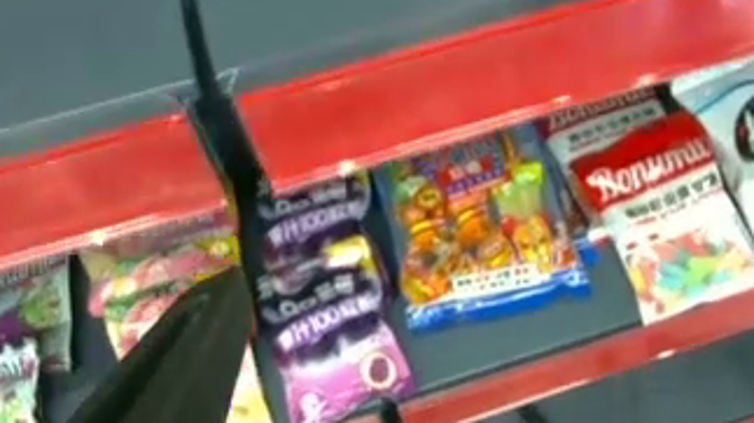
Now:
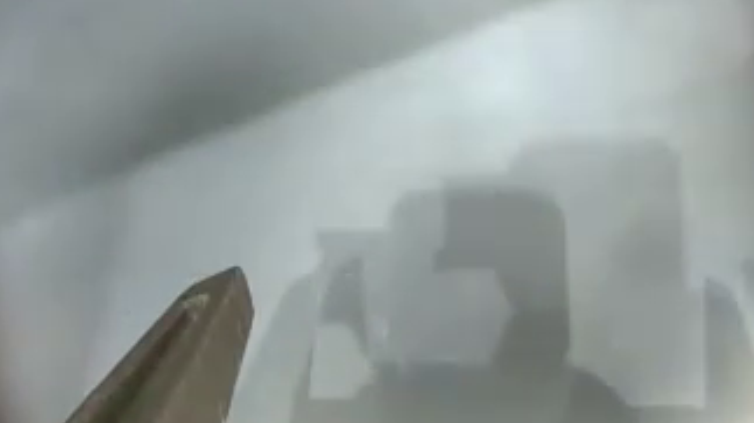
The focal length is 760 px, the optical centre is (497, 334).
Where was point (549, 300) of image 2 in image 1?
out of view
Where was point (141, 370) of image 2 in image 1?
on the gripper
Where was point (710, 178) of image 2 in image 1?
out of view
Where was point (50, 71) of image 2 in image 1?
out of view
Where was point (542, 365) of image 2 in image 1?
out of view
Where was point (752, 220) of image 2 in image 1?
out of view
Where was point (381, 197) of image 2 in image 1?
out of view
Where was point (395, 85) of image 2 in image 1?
out of view
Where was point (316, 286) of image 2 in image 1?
out of view
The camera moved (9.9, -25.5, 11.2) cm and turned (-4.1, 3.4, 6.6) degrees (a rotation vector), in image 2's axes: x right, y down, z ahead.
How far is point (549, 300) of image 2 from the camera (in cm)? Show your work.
Same point in image 1: out of view, so can't triangulate
Depth by eye: about 19.3 cm
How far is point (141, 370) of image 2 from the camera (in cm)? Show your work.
Same point in image 1: it moves with the camera, so can't triangulate
Depth by eye: about 10.0 cm
